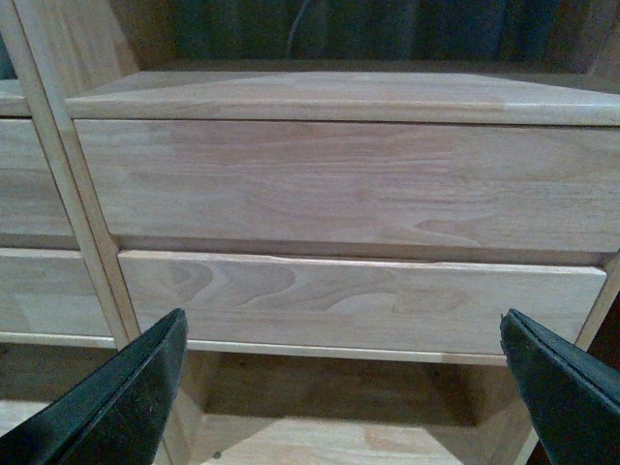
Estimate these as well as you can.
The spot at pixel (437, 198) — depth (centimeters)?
Approx. 37.9 centimeters.
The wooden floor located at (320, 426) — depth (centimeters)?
Approx. 76.0 centimeters.
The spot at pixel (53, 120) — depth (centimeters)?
Approx. 36.5 centimeters.
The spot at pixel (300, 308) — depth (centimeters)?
Approx. 47.3 centimeters.
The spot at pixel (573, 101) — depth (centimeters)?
Approx. 33.6 centimeters.
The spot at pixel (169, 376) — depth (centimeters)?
Approx. 8.9 centimeters.
